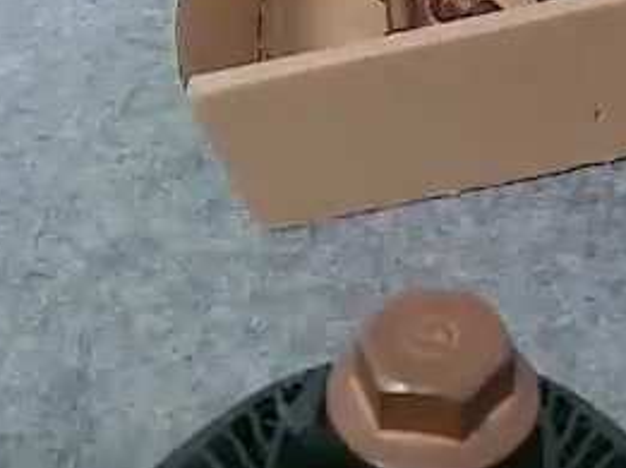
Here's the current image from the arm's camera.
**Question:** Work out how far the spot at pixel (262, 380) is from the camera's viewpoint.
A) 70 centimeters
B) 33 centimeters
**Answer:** B) 33 centimeters

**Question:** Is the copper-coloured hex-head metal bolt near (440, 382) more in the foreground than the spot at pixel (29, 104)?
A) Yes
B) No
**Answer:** A) Yes

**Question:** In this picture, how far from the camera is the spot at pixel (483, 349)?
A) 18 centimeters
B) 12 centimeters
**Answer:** B) 12 centimeters

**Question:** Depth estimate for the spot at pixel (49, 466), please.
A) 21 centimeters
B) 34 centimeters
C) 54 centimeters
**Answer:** B) 34 centimeters

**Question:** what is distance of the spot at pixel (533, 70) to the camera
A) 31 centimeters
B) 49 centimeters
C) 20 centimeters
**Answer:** A) 31 centimeters

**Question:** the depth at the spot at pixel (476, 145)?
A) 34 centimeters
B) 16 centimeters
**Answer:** A) 34 centimeters

